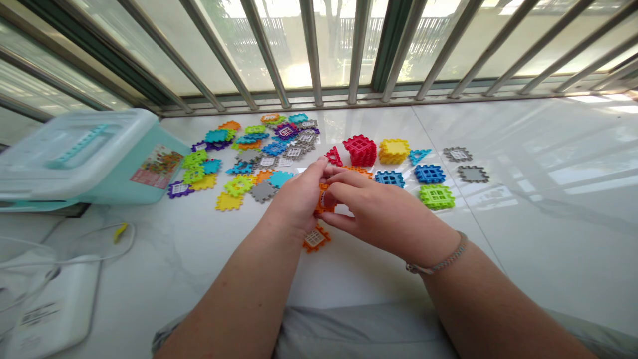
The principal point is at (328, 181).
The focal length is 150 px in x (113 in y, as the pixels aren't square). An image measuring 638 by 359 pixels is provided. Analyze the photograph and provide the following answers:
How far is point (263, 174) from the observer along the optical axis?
0.345 metres

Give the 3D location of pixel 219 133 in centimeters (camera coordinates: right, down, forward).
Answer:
(-28.0, -16.3, 39.5)

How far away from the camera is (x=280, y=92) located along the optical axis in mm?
419

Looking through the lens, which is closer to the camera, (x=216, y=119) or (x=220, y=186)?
(x=220, y=186)

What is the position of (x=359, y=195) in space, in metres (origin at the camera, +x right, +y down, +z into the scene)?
(0.032, 0.019, 0.160)

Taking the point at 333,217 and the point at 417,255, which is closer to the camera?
the point at 417,255

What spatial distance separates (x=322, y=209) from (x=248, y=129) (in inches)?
14.82

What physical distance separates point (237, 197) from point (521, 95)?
32.68 inches

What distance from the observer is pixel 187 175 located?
351 mm

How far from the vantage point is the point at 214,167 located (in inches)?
13.89

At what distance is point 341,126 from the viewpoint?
767.4 cm

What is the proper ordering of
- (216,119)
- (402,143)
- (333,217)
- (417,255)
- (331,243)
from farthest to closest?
(216,119) → (402,143) → (331,243) → (333,217) → (417,255)

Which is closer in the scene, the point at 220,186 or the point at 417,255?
the point at 417,255

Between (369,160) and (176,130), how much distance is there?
0.607 meters

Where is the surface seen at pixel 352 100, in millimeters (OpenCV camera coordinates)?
(69, -312, 448)

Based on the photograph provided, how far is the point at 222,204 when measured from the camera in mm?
314

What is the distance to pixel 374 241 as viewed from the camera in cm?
16.2

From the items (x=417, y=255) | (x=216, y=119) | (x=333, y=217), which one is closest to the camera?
(x=417, y=255)

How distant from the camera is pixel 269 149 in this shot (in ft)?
1.250

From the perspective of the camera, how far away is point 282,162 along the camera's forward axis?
0.366 meters

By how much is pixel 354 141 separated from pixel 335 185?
0.559 feet

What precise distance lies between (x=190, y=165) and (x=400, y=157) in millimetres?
479

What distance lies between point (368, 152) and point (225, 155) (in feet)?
1.142
